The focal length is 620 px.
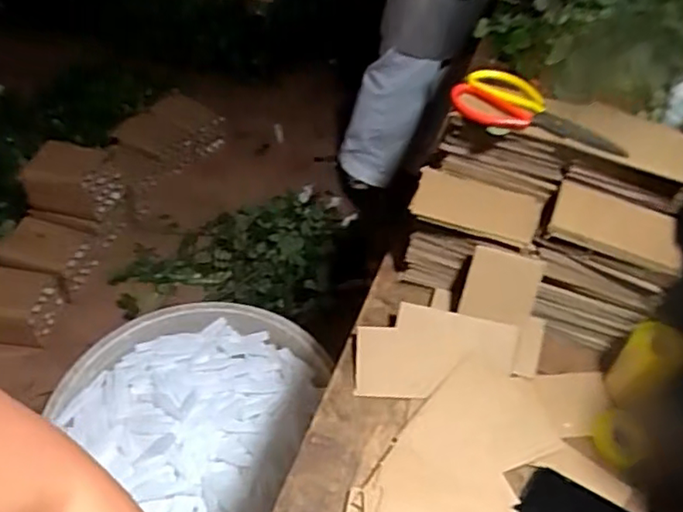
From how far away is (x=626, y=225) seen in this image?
718mm

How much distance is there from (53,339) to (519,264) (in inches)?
59.81

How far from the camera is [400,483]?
1.998 feet

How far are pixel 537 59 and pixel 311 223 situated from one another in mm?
865

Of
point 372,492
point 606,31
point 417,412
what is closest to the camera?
point 372,492

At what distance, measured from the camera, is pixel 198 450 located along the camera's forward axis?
108.8 centimetres

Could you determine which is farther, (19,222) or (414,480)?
(19,222)

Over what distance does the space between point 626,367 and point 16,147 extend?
1794 mm

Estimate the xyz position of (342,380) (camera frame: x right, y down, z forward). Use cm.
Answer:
(0.1, 14.0, 69.8)

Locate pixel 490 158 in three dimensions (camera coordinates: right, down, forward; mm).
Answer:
(176, -115, 730)

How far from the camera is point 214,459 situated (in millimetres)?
1077

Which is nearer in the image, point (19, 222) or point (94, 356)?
point (94, 356)

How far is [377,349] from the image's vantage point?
2.341ft

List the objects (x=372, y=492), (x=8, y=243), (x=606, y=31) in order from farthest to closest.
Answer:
1. (x=8, y=243)
2. (x=606, y=31)
3. (x=372, y=492)

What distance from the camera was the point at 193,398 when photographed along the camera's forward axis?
116.2 cm

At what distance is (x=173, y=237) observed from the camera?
1906 mm

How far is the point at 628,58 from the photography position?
109.6 cm

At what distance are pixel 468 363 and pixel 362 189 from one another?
1.40 meters

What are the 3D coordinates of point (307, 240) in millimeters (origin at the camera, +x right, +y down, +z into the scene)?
(-100, -44, 1800)

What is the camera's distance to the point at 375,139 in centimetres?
189.9

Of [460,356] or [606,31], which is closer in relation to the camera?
[460,356]

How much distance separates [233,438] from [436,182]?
0.62 meters

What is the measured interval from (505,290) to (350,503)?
29.5 cm
